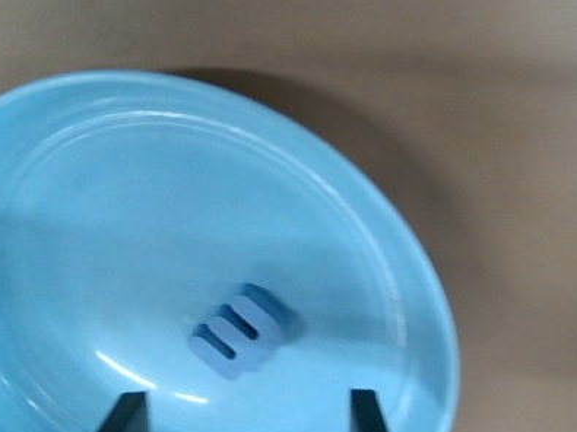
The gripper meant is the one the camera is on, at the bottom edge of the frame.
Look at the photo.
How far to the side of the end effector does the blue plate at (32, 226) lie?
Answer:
Probably 3.3 in left.
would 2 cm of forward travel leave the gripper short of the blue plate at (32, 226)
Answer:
Yes
